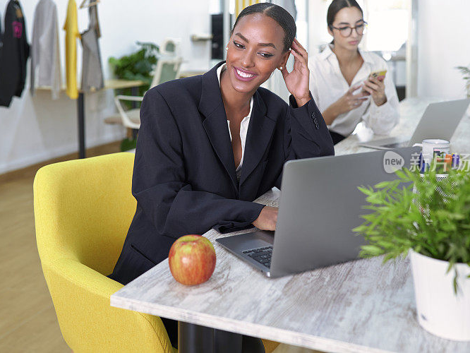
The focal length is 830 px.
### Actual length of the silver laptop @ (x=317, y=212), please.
37 cm

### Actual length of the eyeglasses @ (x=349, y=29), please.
11 cm

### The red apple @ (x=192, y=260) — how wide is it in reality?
9 cm

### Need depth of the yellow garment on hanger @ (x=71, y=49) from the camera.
459 cm

